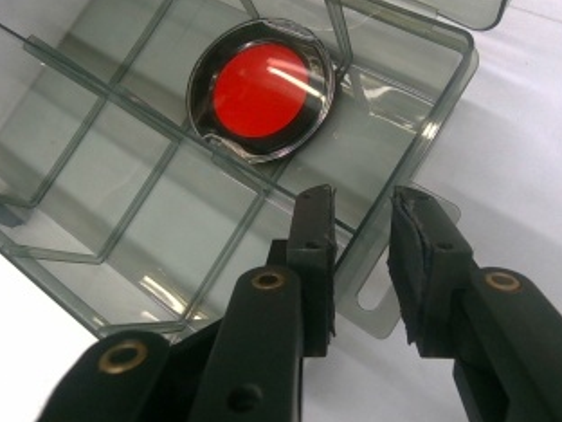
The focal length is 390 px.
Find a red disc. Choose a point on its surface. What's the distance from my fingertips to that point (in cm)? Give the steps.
Where the fingertips would meet: at (361, 233), depth ≈ 11.2 cm
Red disc: at (260, 85), depth ≈ 15.5 cm
Forward = object depth − fingertip depth = 15.5 − 11.2 = 4.3 cm
Right of the fingertips ≈ -3.7 cm
Down from the fingertips ≈ -5.6 cm
Distance = √(forward² + right² + down²) = √(4.3² + (-3.7)² + (-5.6)²) = 8.0 cm
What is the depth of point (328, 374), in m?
0.137
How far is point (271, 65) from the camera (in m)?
0.155
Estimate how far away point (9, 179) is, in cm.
18.5
